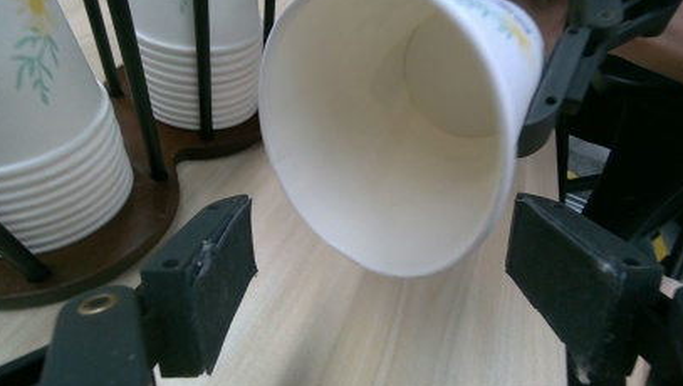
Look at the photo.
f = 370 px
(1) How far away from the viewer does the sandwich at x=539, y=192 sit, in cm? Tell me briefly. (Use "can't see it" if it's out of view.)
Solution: can't see it
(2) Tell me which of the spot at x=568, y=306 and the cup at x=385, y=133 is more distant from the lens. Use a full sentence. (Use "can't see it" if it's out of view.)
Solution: When the spot at x=568, y=306 and the cup at x=385, y=133 are compared by camera distance, the farther is the cup at x=385, y=133.
